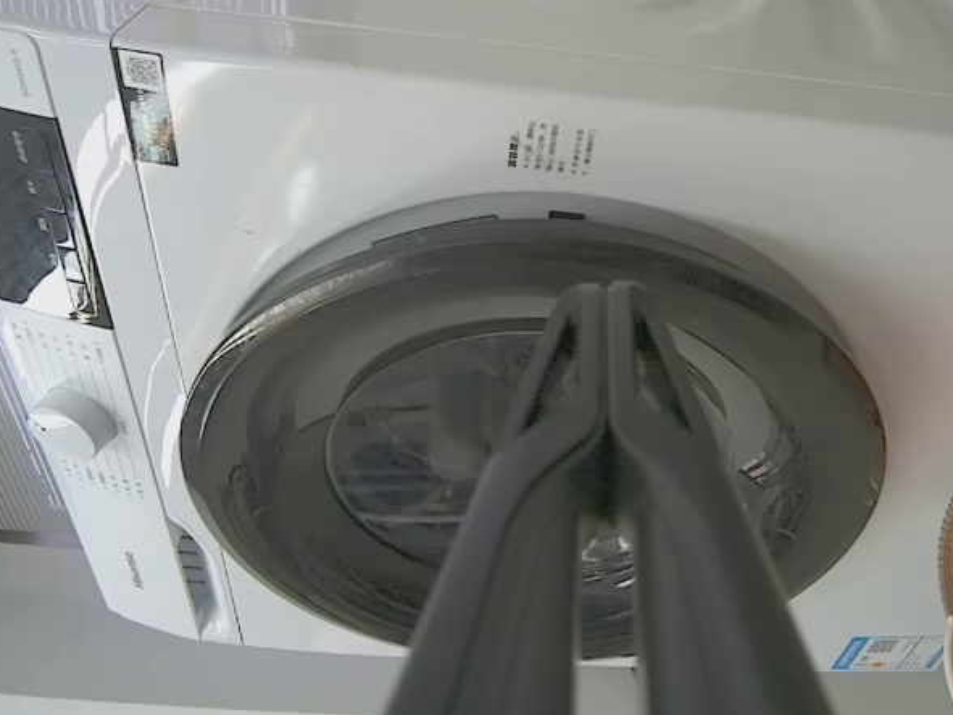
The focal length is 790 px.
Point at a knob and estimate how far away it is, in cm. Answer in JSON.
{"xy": [70, 420], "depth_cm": 57.8}
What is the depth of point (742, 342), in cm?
48.2
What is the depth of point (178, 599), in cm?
71.5
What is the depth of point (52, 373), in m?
0.572
